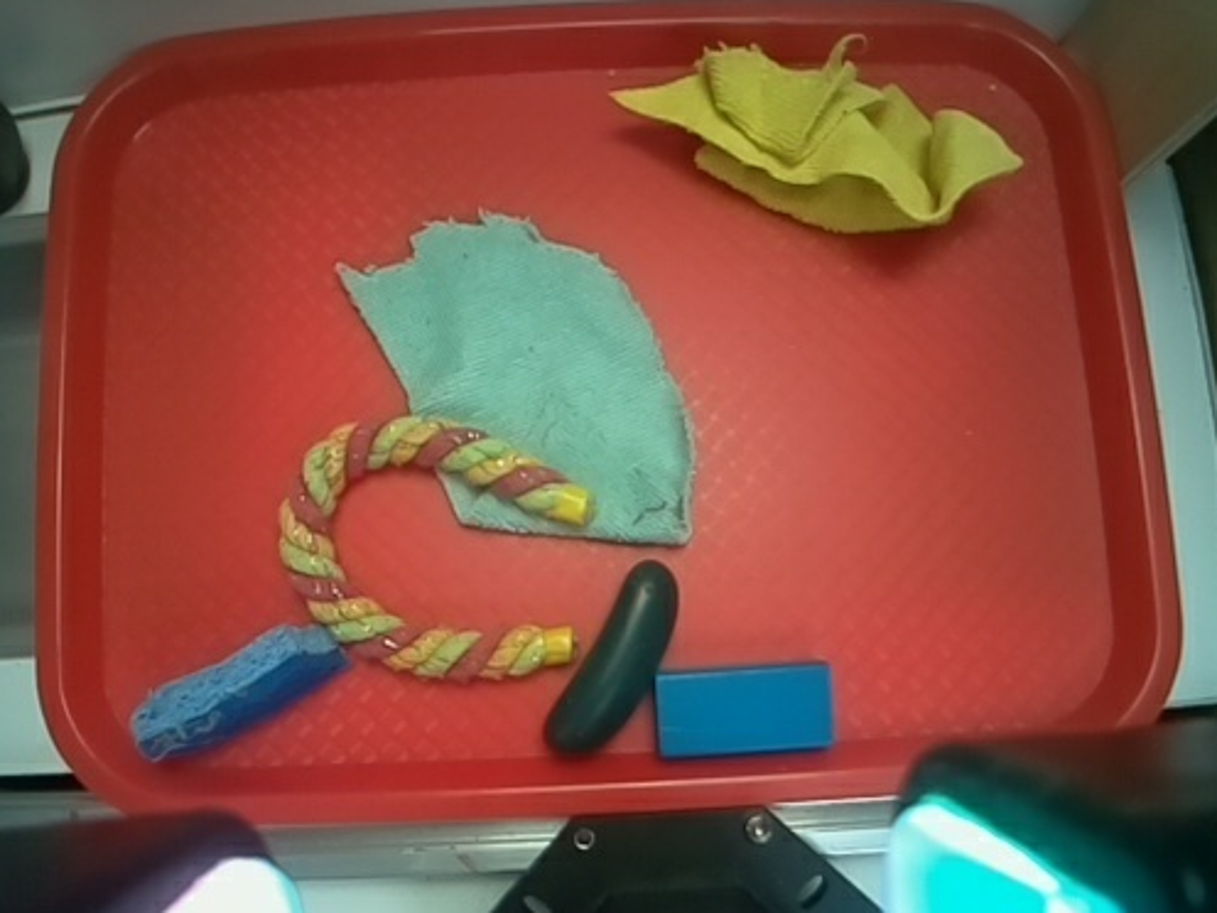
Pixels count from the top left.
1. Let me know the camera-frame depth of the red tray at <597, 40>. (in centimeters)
31.1cm.
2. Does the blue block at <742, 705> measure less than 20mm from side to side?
Nope.
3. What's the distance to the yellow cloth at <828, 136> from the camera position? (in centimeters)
28.2cm.
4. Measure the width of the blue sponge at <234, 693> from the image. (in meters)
0.024m.
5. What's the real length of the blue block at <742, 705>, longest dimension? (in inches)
2.5in.
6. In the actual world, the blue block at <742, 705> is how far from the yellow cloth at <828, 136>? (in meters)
0.205m.
